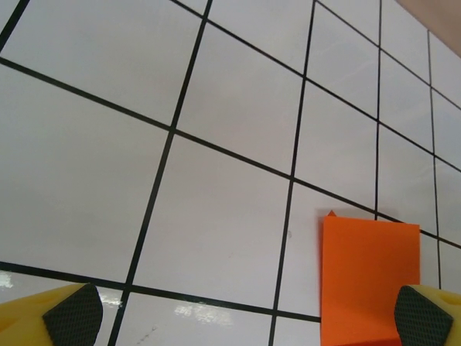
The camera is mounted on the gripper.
How far past the fingertips, in the pointing direction, is the paper near <369, 271>, in m? Number only. 0.12
sideways offset the paper near <369, 271> vs gripper
Measure in m. Number only. Positive means right. 0.10
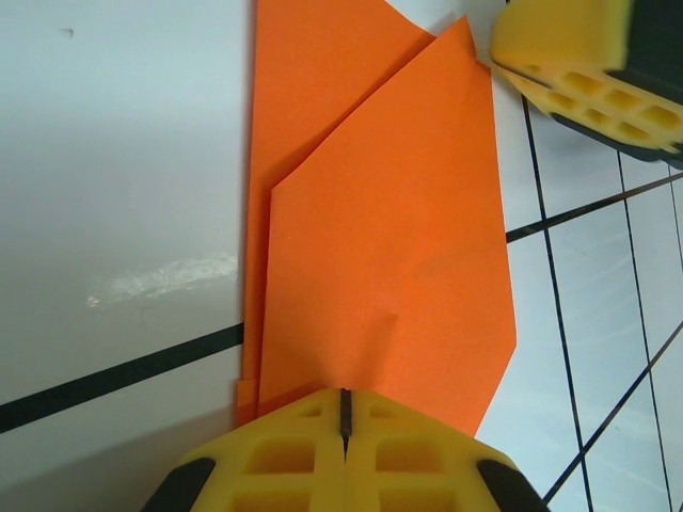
How far past the fingertips, in the pointing direction, is the paper near <395, 213>, in m? Number only. 0.04
